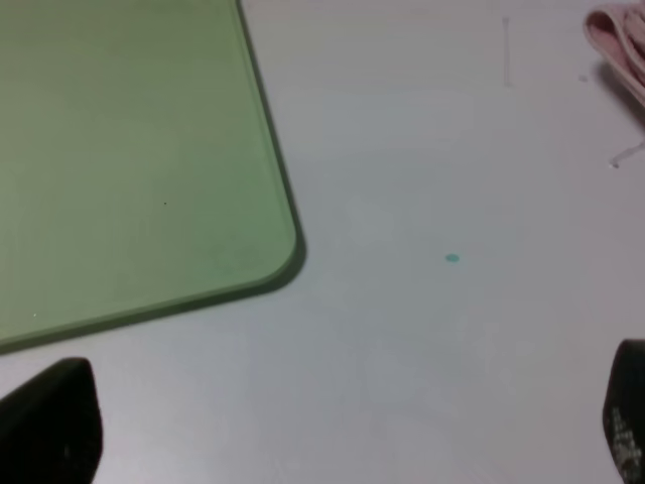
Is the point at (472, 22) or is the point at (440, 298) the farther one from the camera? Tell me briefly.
I think the point at (472, 22).

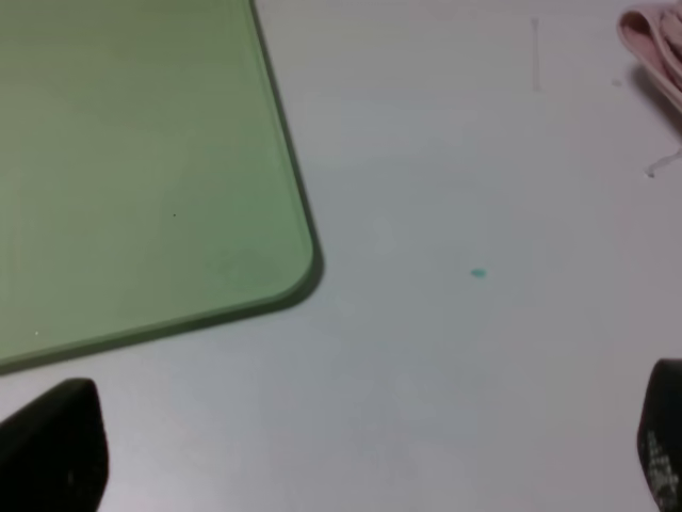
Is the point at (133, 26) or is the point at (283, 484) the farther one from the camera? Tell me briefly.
I think the point at (133, 26).

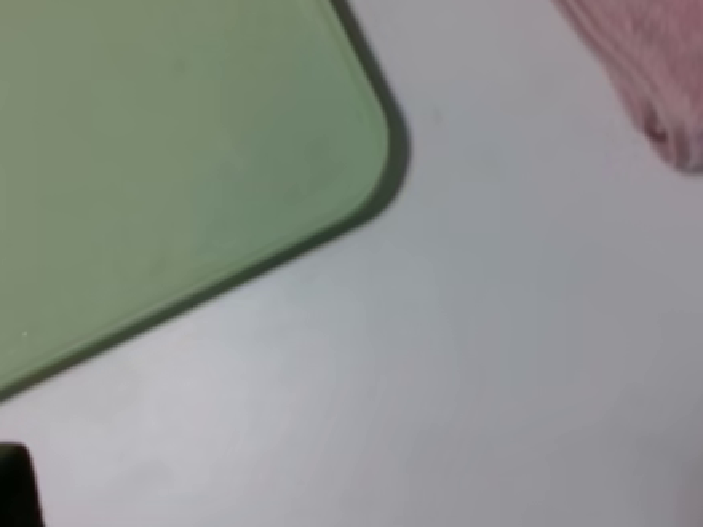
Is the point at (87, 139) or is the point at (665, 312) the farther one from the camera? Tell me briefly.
I think the point at (87, 139).

